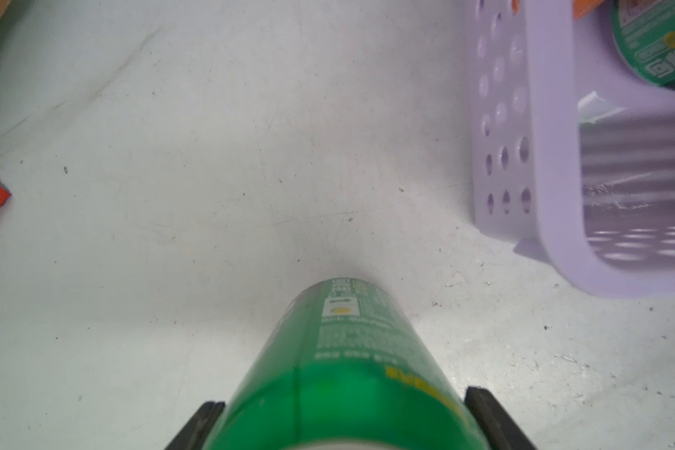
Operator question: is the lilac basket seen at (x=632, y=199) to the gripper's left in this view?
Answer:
Nope.
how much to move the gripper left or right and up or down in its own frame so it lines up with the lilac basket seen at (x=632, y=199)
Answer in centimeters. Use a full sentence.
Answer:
To line the gripper up with the lilac basket seen at (x=632, y=199) in its own frame, it should move 13.8 cm to the right and 2.9 cm up.
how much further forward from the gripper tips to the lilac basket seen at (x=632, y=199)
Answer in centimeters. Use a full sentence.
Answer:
The axial distance from the jaws to the lilac basket seen at (x=632, y=199) is 7.7 cm.
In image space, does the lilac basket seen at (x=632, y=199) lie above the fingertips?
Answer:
Yep.
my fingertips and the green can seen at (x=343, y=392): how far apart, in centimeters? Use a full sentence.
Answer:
From the end effector fingertips to the green can seen at (x=343, y=392) it is 4.2 cm.
